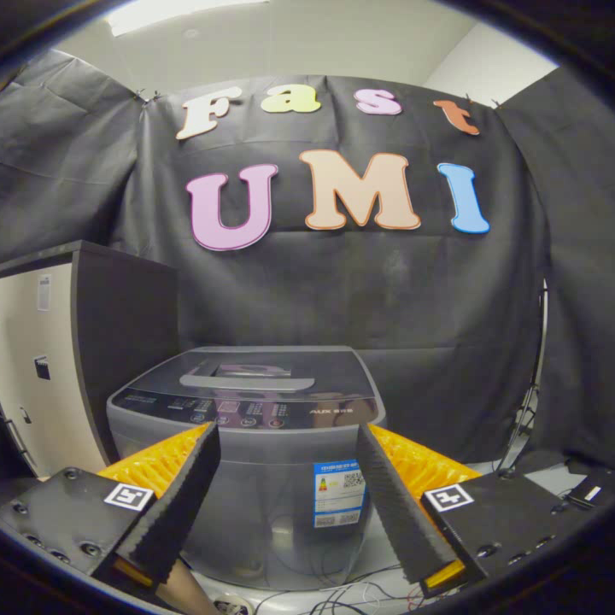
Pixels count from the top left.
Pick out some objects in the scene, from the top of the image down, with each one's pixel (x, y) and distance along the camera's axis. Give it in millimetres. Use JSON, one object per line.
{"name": "beige letter M", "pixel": [383, 180], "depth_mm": 687}
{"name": "blue letter I", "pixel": [468, 218], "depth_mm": 690}
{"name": "pink letter U", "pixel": [208, 230], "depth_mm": 769}
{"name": "black curtain", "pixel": [442, 314], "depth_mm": 721}
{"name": "gray washing machine", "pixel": [286, 506], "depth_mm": 299}

